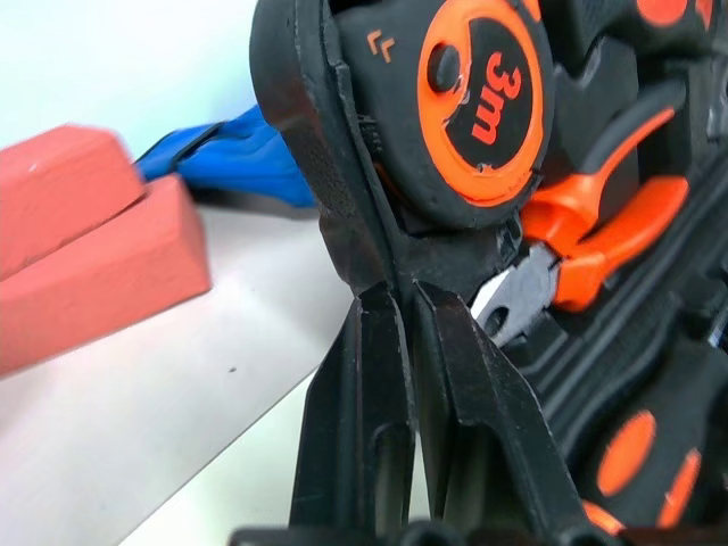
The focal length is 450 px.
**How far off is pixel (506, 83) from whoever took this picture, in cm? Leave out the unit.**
9.8

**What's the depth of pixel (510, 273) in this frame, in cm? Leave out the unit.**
12.0

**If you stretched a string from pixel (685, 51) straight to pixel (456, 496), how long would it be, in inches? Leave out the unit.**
6.3

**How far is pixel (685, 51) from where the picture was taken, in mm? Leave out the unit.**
143

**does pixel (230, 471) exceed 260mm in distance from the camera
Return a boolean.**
False

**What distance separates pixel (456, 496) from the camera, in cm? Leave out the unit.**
6.4

